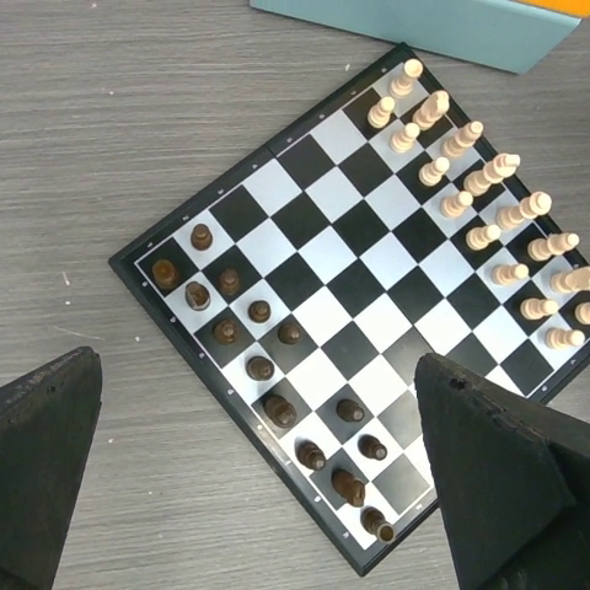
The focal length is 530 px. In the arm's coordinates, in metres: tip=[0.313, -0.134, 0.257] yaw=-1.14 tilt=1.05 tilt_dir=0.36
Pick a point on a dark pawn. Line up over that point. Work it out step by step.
Dark pawn: at (310, 455)
Where the gripper would land: (220, 379)
Error right in the picture ≈ 0.055 m
Error up in the picture ≈ -0.047 m
Picture right, in the arm's axes = (cos(yaw), sin(yaw)) = (cos(-1.14), sin(-1.14)) = (0.418, -0.909)
Picture up, in the arm's axes = (-sin(yaw), cos(yaw)) = (0.909, 0.418)
Move = error right * picture right + error up * picture up = 0.055 * (0.418, -0.909) + (-0.047) * (0.909, 0.418) = (-0.020, -0.070) m
New position = tip + move = (0.313, -0.134) + (-0.020, -0.070) = (0.293, -0.204) m
Length of the move = sqrt((-0.020)^2 + (-0.070)^2) = 0.073 m
Lined up already (within 0.02 m)? 0.073 >= 0.02, so no
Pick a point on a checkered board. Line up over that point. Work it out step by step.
Checkered board: at (343, 248)
Where the gripper would land: (220, 379)
Error right in the picture ≈ 0.086 m
Error up in the picture ≈ 0.095 m
Picture right, in the arm's axes = (cos(yaw), sin(yaw)) = (cos(-1.14), sin(-1.14)) = (0.418, -0.909)
Picture up, in the arm's axes = (-sin(yaw), cos(yaw)) = (0.909, 0.418)
Move = error right * picture right + error up * picture up = 0.086 * (0.418, -0.909) + 0.095 * (0.909, 0.418) = (0.122, -0.038) m
New position = tip + move = (0.313, -0.134) + (0.122, -0.038) = (0.435, -0.172) m
Length of the move = sqrt(0.122^2 + (-0.038)^2) = 0.128 m
Lined up already (within 0.02 m)? 0.128 >= 0.02, so no
